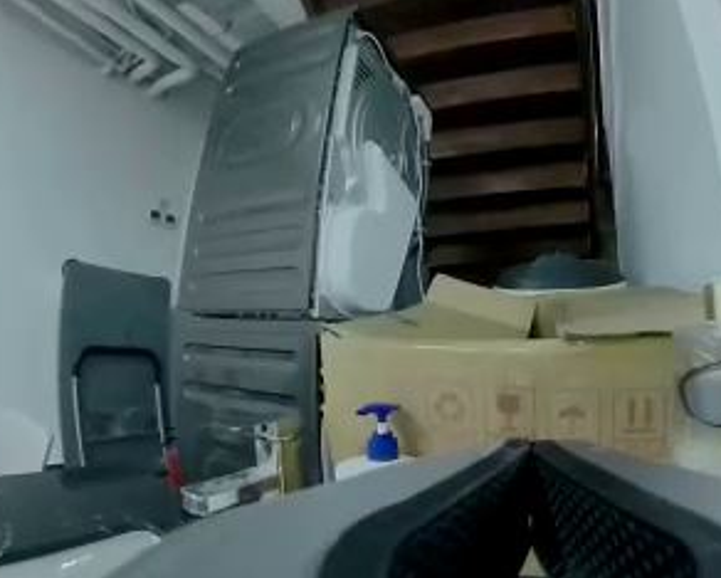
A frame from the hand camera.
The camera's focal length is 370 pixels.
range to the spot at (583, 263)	109.0 cm
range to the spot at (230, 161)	103.5 cm
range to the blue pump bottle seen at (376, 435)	36.6 cm
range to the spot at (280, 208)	90.5 cm
